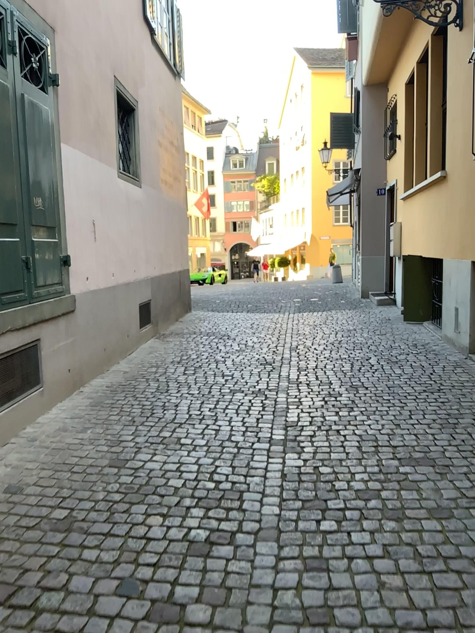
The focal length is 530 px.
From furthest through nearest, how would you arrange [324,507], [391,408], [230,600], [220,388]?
[220,388] → [391,408] → [324,507] → [230,600]

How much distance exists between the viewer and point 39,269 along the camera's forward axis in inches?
156

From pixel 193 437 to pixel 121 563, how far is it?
1463 millimetres

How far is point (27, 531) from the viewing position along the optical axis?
2.41m

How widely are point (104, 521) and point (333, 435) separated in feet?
5.56

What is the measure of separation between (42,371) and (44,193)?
1377mm

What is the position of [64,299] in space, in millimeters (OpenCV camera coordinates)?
(-1442, -87, 4426)

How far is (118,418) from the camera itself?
4023mm

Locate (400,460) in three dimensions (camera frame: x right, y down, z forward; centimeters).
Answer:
(96, 88, 310)

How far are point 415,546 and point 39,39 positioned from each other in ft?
14.4

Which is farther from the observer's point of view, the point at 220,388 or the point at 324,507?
the point at 220,388

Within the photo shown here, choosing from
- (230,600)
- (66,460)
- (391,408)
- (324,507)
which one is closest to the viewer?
(230,600)

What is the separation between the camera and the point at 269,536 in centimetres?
236

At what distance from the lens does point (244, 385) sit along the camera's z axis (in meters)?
4.91

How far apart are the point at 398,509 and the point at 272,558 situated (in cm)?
72

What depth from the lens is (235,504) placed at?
266 centimetres

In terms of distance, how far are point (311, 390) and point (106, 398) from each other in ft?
5.86

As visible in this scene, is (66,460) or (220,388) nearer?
(66,460)

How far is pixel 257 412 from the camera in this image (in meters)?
4.13

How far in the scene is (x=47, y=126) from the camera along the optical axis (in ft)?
13.9

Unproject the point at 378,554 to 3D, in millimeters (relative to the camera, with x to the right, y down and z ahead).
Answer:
(584, 1004, 2170)

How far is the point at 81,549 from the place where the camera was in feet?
7.46
